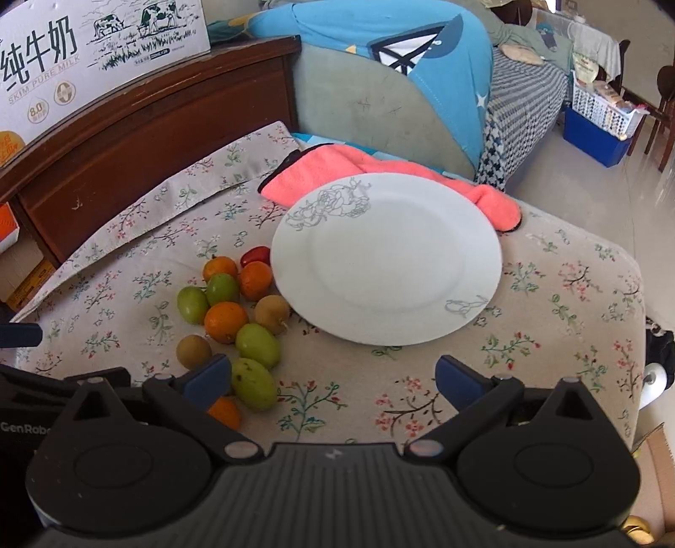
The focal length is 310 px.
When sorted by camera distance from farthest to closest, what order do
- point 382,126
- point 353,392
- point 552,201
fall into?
point 552,201 → point 382,126 → point 353,392

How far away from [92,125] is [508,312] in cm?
46.1

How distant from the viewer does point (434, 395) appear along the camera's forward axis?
193mm

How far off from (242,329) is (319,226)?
132mm

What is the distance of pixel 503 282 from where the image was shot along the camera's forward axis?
10.01 inches

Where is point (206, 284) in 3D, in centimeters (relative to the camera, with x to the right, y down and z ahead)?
(-11.7, 0.1, 27.6)

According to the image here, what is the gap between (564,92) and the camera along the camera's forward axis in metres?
1.032

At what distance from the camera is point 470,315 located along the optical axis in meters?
0.215

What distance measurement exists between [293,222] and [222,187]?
151 mm

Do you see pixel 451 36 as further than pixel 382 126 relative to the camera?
No

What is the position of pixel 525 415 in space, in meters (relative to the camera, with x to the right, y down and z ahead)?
(0.057, 0.039, 0.074)

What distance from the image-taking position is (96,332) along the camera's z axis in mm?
249

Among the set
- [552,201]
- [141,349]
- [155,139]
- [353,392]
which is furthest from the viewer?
[552,201]

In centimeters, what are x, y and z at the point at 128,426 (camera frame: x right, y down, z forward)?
(-4.6, 3.3, 5.5)

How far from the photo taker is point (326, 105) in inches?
17.84

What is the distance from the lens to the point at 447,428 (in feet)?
0.205

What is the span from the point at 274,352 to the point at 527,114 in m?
0.809

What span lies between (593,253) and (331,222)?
0.305m

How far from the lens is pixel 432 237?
11.12 inches

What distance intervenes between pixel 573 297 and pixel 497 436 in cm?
26.7

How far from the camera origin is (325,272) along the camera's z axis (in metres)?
0.268

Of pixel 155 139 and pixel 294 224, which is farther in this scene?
pixel 155 139

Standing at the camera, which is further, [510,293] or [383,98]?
[383,98]
